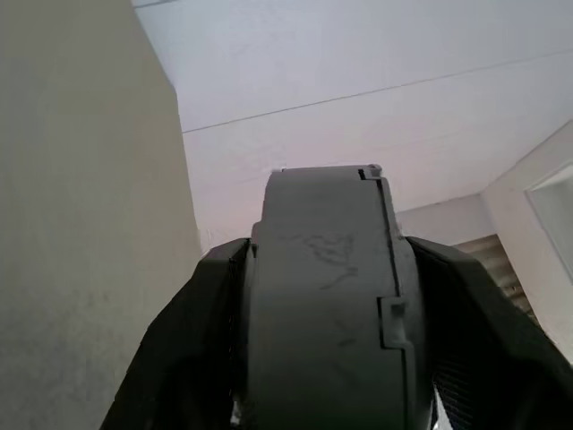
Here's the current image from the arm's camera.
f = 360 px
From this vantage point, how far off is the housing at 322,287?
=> 7.3 cm
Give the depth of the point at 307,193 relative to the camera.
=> 9.4 cm
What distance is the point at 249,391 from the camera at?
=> 6.5 cm
